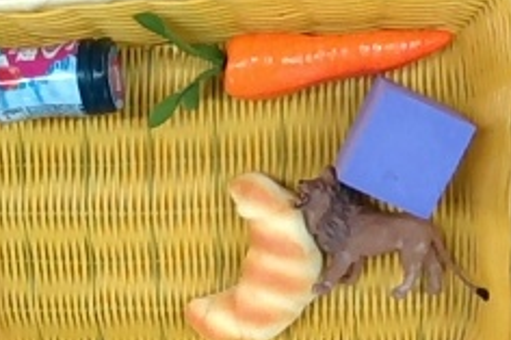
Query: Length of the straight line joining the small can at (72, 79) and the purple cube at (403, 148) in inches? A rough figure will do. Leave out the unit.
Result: 8
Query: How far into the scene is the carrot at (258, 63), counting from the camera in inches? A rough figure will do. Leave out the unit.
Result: 20
